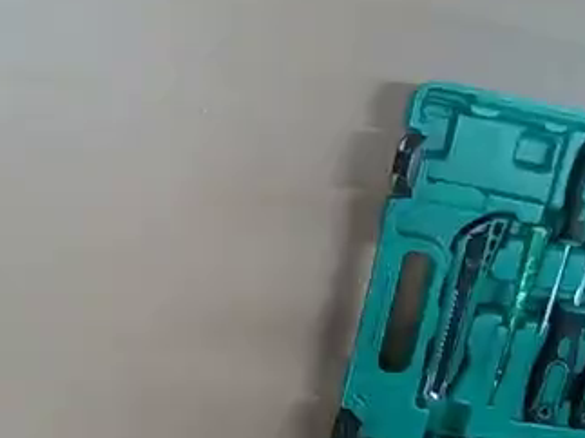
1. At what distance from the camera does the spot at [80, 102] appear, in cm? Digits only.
53.4
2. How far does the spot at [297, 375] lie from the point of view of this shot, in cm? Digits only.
59.1
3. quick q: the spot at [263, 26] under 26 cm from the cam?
no
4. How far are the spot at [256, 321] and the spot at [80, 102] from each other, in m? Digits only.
0.220
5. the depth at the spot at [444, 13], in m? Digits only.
0.559
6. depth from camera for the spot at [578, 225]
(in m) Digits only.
0.573
